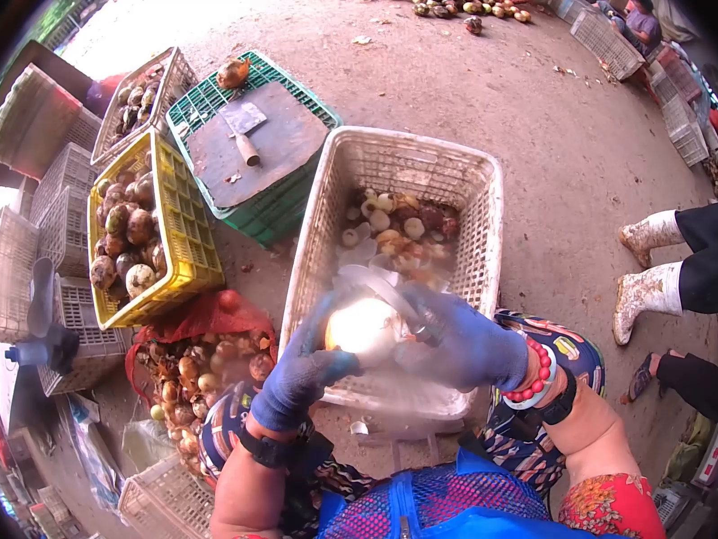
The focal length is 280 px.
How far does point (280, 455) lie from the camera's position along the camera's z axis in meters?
0.244

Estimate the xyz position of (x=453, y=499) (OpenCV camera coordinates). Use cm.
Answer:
(9.5, 22.8, 19.3)

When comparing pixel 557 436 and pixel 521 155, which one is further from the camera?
pixel 521 155

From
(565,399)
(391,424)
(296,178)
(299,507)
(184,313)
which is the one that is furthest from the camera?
(184,313)

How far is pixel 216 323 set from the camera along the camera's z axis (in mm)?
655

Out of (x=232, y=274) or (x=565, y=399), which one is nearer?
(x=565, y=399)

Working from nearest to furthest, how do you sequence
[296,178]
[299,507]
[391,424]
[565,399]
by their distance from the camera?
1. [565,399]
2. [299,507]
3. [296,178]
4. [391,424]

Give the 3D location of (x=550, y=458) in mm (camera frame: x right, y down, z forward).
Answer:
(266, 254, 243)

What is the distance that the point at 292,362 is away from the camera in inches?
8.92

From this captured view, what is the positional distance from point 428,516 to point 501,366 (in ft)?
0.557

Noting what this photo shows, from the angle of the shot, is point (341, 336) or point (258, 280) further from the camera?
point (258, 280)

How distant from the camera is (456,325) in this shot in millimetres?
213

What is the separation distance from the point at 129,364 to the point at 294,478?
810 millimetres

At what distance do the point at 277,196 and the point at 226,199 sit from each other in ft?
0.408

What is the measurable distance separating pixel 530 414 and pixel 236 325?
0.665m

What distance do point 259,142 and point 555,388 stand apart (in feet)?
2.169

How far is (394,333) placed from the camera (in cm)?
23.4

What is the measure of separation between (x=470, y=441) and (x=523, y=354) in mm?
235

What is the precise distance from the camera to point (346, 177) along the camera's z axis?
675 millimetres

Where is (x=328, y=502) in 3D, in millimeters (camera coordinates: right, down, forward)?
(-43, 312, 273)

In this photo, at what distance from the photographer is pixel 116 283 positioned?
1.913 feet

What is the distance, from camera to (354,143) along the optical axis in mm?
551

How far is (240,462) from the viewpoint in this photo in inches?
8.91
